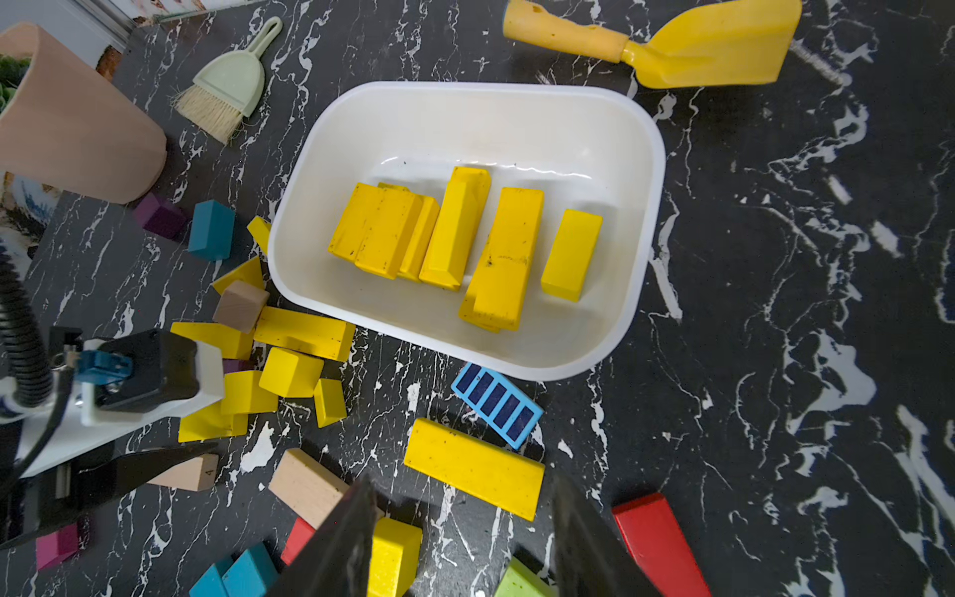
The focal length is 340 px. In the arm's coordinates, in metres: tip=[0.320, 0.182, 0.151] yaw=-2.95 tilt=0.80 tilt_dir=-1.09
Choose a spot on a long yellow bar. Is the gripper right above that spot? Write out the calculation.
Long yellow bar: pixel (473, 468)
Going straight down, the gripper lands at: (522, 449)
Offset right in the image ~ -0.031 m
Offset up in the image ~ -0.011 m
Image right, in the arm's axes = (cos(yaw), sin(yaw)) = (cos(-2.95), sin(-2.95)) = (-0.982, -0.190)
Image up, in the arm's axes = (-sin(yaw), cos(yaw)) = (0.190, -0.982)
Move = offset right * image right + offset up * image up = -0.031 * (-0.982, -0.190) + (-0.011) * (0.190, -0.982) = (0.028, 0.017) m
Goal = tip + move = (0.320, 0.182) + (0.028, 0.017) = (0.348, 0.199) m
Distance to move = sqrt(0.028**2 + 0.017**2) = 0.033 m
Lined up (within 0.02 m)? 0.033 >= 0.02, so no
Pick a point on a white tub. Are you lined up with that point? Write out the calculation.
White tub: pixel (647, 170)
Going straight down, the gripper lands at: (522, 449)
Offset right in the image ~ 0.081 m
Offset up in the image ~ 0.139 m
Image right, in the arm's axes = (cos(yaw), sin(yaw)) = (cos(-2.95), sin(-2.95)) = (-0.982, -0.190)
Image up, in the arm's axes = (-sin(yaw), cos(yaw)) = (0.190, -0.982)
Move = offset right * image right + offset up * image up = 0.081 * (-0.982, -0.190) + 0.139 * (0.190, -0.982) = (-0.053, -0.152) m
Goal = tip + move = (0.320, 0.182) + (-0.053, -0.152) = (0.267, 0.030) m
Distance to move = sqrt((-0.053)**2 + (-0.152)**2) = 0.161 m
Lined up (within 0.02 m)? 0.161 >= 0.02, so no
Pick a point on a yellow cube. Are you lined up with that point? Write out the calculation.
Yellow cube: pixel (396, 553)
Going straight down, the gripper lands at: (522, 449)
Offset right in the image ~ -0.076 m
Offset up in the image ~ -0.056 m
Image right, in the arm's axes = (cos(yaw), sin(yaw)) = (cos(-2.95), sin(-2.95)) = (-0.982, -0.190)
Image up, in the arm's axes = (-sin(yaw), cos(yaw)) = (0.190, -0.982)
Move = offset right * image right + offset up * image up = -0.076 * (-0.982, -0.190) + (-0.056) * (0.190, -0.982) = (0.064, 0.069) m
Goal = tip + move = (0.320, 0.182) + (0.064, 0.069) = (0.384, 0.251) m
Distance to move = sqrt(0.064**2 + 0.069**2) = 0.094 m
Lined up (within 0.02 m)? 0.094 >= 0.02, so no
